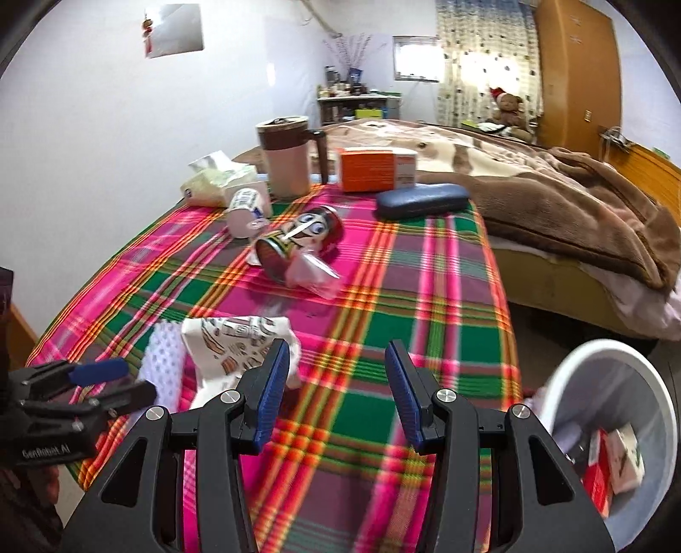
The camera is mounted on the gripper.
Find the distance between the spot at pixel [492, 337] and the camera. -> 18.1 cm
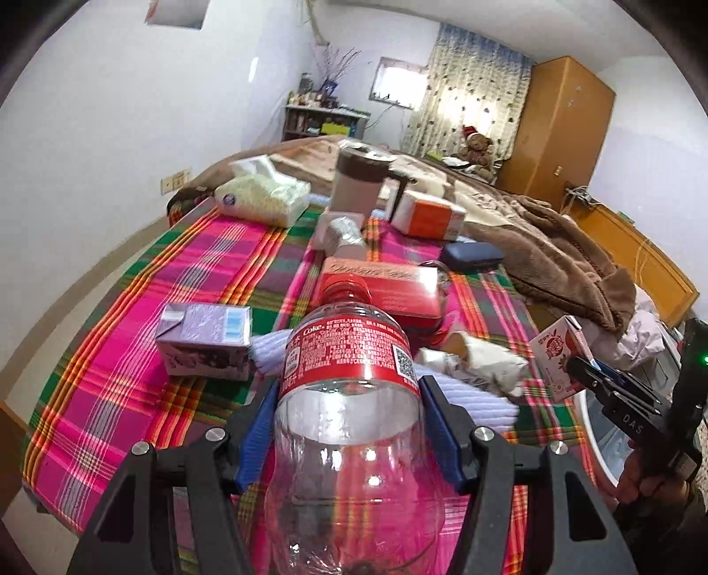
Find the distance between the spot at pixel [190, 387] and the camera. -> 18.2 cm
